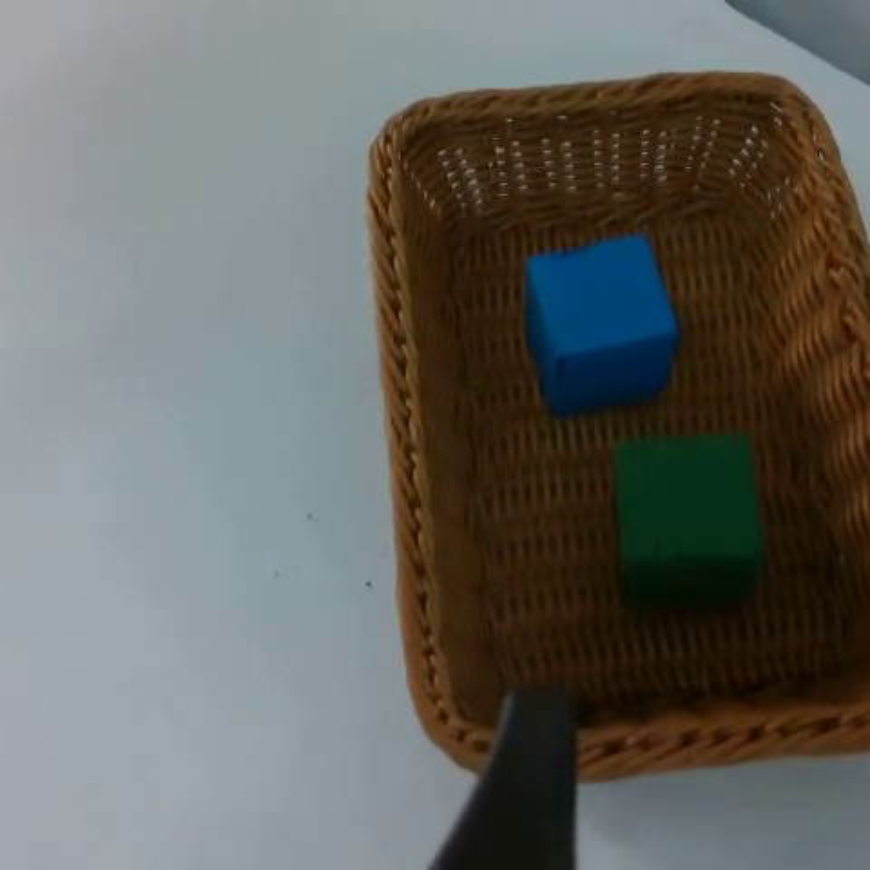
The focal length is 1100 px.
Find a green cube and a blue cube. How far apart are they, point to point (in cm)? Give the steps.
Green cube: pixel (684, 490), depth ~ 39.5 cm
Blue cube: pixel (599, 316), depth ~ 42.9 cm
Gap in the image plane ~ 7.2 cm
Depth gap = 42.9 - 39.5 = 3.4 cm
Distance = sqrt(gap in the image plane**2 + depth gap**2) = sqrt(7.2**2 + 3.4**2) = 8.0 cm
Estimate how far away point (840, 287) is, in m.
0.44
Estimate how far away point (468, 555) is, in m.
0.43
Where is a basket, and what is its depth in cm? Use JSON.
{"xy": [861, 647], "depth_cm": 41.2}
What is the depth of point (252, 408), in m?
0.48
